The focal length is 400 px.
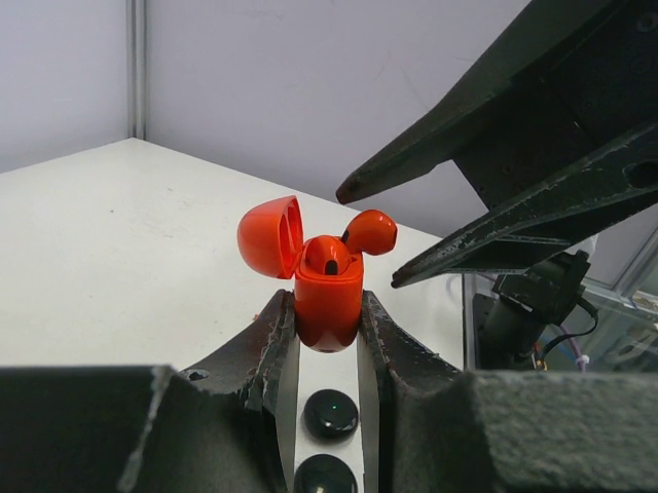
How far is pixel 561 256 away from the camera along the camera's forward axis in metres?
0.42

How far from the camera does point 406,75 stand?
0.70 m

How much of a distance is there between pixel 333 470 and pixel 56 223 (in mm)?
464

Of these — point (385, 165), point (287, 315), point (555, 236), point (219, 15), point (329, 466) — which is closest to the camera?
point (287, 315)

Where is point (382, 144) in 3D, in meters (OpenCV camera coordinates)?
(0.100, -0.199, 0.754)

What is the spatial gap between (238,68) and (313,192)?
27.7 centimetres

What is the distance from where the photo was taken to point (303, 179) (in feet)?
2.70

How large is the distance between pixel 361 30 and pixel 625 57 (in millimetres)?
638

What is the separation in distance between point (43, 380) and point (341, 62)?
765 millimetres

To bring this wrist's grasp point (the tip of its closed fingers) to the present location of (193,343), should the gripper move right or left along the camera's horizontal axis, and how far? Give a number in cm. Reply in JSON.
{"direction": "left", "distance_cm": 13.5}

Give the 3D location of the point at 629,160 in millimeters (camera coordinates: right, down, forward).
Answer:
(90, -27, 120)

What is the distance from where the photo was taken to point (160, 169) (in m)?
0.73

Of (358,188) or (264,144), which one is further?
(264,144)

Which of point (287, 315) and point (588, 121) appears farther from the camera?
point (588, 121)

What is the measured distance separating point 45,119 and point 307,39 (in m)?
0.46

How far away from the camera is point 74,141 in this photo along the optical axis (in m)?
0.72

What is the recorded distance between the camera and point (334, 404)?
1.154 ft

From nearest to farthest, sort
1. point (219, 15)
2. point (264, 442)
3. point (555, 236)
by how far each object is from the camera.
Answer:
1. point (264, 442)
2. point (555, 236)
3. point (219, 15)

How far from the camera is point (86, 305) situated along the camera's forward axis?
0.41 m

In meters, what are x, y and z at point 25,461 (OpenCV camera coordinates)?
(-0.023, 0.016, 0.030)

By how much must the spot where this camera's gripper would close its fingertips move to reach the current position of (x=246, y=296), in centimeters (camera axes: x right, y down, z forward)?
(-9.9, 3.7, 33.2)

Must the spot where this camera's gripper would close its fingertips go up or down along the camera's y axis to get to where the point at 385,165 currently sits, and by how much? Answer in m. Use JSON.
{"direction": "up", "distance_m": 0.047}

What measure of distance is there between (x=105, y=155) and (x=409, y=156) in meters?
0.75

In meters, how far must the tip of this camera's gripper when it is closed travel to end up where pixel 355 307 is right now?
0.03

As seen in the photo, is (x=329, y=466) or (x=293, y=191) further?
(x=293, y=191)

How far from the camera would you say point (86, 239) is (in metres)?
0.50

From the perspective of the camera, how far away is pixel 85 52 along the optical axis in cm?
68.6
